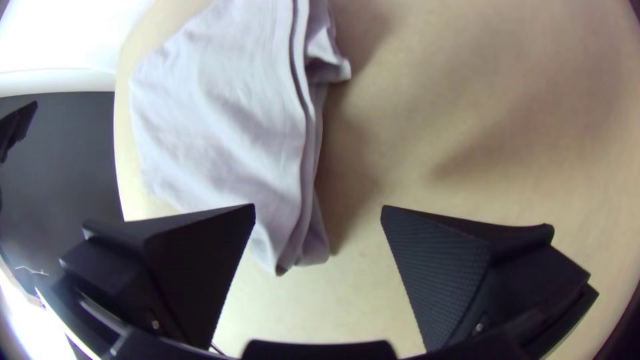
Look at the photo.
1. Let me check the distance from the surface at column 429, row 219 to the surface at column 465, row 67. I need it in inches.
roughly 3.6 in
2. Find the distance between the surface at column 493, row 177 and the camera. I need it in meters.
Depth: 0.102 m.
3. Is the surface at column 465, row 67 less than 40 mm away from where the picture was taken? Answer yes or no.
no
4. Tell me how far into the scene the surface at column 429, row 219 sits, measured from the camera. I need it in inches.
2.7 in, roughly.
